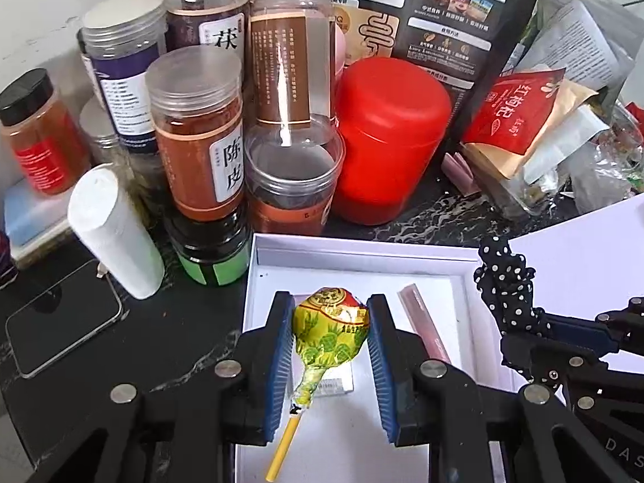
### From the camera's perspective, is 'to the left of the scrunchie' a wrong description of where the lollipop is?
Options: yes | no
no

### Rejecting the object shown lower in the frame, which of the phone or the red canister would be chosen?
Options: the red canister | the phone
the red canister

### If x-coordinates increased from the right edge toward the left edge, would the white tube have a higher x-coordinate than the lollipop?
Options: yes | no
yes

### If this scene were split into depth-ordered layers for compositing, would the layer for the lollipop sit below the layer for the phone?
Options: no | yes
no

